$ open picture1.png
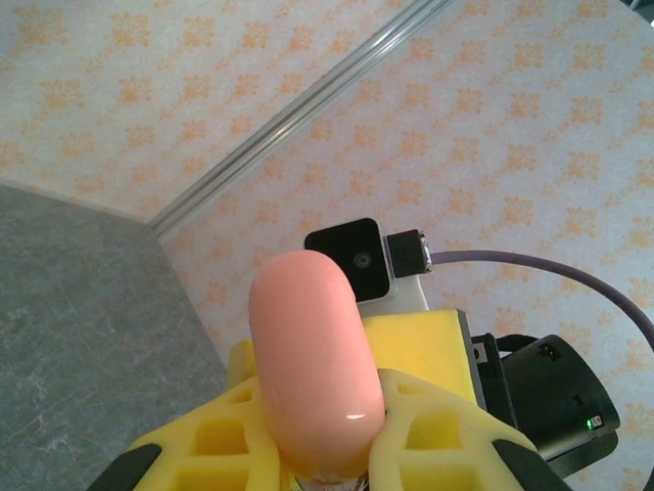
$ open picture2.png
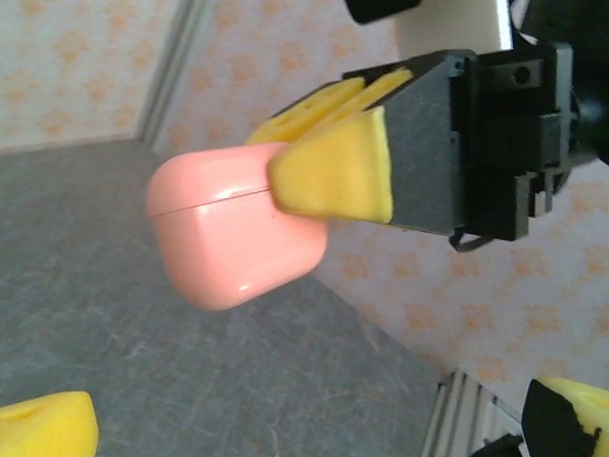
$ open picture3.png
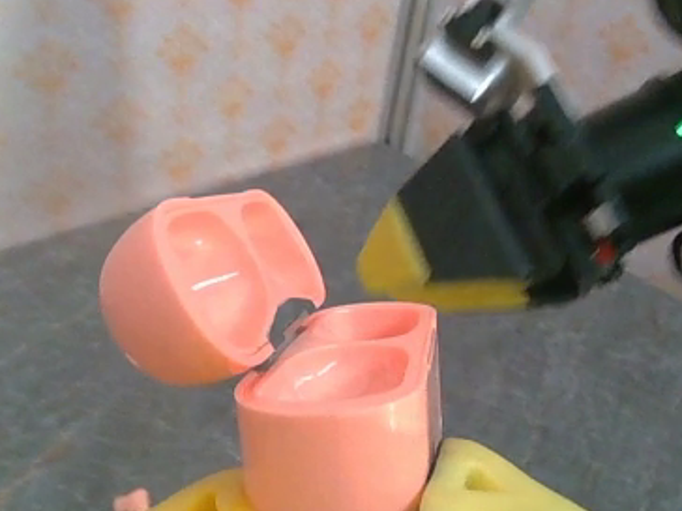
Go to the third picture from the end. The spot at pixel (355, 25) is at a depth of 722 mm.
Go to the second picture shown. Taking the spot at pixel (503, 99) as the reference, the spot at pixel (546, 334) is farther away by 548 mm.
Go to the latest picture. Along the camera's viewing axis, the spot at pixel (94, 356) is 578 mm out.
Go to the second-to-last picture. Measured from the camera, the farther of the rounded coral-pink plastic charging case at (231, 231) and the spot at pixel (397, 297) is the spot at pixel (397, 297).
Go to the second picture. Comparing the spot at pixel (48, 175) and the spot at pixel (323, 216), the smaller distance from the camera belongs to the spot at pixel (323, 216).
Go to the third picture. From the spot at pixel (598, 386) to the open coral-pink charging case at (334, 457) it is 614 mm.
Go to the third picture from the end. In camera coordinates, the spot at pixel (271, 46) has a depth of 657 mm.
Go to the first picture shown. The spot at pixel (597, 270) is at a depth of 641 mm.
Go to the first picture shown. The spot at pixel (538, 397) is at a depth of 209 mm.
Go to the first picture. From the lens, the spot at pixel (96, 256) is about 636 mm away.
